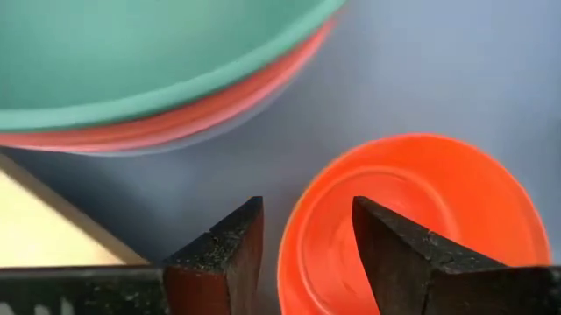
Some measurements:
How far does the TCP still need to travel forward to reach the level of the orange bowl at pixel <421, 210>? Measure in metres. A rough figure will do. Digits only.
0.02

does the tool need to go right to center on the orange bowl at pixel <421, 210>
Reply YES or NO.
YES

